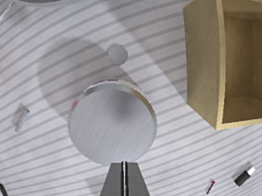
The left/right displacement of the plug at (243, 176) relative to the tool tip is 18.6 centimeters right.
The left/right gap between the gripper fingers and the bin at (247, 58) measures 14.6 centimeters right.
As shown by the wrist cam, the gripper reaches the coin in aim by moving up.
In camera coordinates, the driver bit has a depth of 18.0 centimeters.
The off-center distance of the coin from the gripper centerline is 0.5 centimeters left.
